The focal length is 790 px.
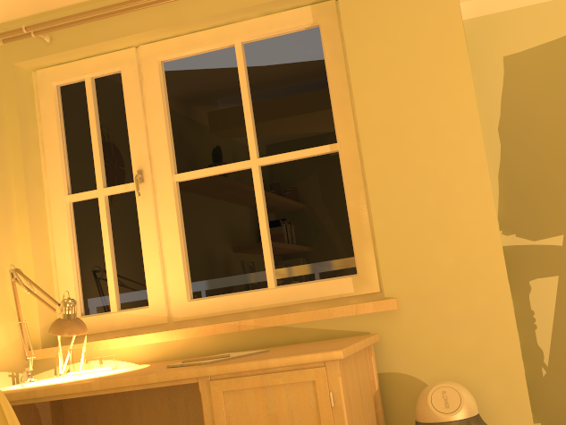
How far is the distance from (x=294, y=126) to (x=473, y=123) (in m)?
0.76

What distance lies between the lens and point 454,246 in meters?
2.96

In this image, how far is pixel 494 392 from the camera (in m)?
2.88

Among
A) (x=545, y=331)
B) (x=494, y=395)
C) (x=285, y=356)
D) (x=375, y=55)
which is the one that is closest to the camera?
(x=285, y=356)

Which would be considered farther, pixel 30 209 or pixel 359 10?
pixel 30 209

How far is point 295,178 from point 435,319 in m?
0.83

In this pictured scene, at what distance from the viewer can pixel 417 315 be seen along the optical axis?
2.98 meters

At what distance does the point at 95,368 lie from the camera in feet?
10.4

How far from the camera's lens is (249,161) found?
335 cm

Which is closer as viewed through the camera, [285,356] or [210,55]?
[285,356]

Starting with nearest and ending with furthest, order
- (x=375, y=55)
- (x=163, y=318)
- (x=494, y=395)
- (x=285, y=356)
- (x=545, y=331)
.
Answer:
(x=285, y=356)
(x=494, y=395)
(x=375, y=55)
(x=163, y=318)
(x=545, y=331)

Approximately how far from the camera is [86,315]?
3.53m

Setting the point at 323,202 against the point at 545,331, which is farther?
the point at 545,331

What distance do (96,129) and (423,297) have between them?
1.64 meters

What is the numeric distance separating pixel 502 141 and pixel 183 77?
1836 mm

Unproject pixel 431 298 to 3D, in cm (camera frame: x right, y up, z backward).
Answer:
(56, -32, -297)

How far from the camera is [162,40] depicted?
349 centimetres

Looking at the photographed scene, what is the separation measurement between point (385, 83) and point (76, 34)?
1.39 meters

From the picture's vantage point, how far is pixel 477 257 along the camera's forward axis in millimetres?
2931

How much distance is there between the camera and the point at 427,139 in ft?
9.89

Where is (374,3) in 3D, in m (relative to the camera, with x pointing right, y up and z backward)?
(0.36, 0.83, -3.11)

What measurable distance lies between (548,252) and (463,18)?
54.3 inches

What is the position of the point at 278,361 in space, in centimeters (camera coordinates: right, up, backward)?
(-1, -45, -238)
